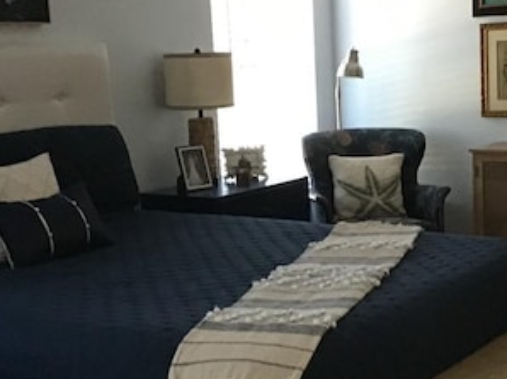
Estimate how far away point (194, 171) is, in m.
4.477
